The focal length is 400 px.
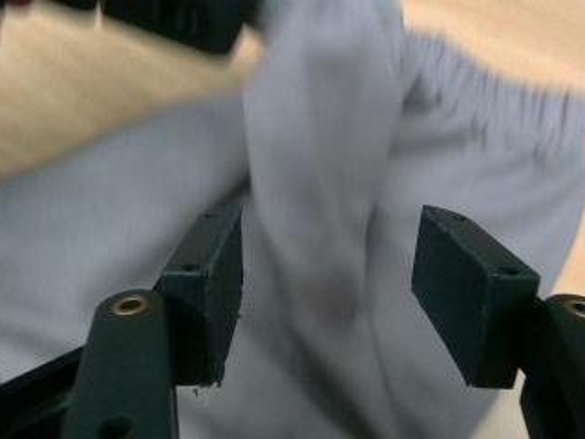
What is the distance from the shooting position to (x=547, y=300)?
0.222 ft

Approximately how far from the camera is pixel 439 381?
114mm

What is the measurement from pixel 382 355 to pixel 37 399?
0.309ft

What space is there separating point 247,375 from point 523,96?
0.604ft

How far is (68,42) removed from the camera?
222mm

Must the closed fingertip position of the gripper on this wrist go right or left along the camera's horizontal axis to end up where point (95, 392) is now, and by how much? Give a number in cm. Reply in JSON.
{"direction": "left", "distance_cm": 3.2}

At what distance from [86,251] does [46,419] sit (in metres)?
0.109

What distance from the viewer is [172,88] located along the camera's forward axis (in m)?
0.202

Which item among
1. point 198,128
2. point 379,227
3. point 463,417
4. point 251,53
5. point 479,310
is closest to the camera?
point 479,310

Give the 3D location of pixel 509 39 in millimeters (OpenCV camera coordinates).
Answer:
(120, -100, 220)

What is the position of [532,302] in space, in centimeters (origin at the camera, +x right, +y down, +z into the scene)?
(4.2, 1.4, 6.9)

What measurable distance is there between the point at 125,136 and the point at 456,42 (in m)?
0.181

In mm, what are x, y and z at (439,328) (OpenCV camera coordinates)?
(32, 24, 87)

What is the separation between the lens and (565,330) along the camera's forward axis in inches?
2.38

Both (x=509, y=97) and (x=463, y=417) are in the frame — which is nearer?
(x=463, y=417)

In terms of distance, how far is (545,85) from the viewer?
0.201 metres

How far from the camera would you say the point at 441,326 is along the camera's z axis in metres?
0.086

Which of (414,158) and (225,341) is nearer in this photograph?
(225,341)

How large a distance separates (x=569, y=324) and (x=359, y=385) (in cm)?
8.0

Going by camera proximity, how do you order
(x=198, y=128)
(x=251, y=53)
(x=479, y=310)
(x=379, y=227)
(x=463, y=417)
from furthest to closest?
(x=251, y=53) → (x=198, y=128) → (x=379, y=227) → (x=463, y=417) → (x=479, y=310)

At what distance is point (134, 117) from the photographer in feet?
0.630

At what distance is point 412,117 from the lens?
0.187 meters

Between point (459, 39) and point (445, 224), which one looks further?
point (459, 39)

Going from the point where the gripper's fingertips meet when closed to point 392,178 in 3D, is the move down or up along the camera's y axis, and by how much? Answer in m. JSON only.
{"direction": "up", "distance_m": 0.024}

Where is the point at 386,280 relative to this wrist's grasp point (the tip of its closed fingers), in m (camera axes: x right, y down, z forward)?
(0.025, 0.015, 0.028)

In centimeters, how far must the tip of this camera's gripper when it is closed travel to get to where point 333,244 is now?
3.5

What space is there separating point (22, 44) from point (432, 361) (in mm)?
262
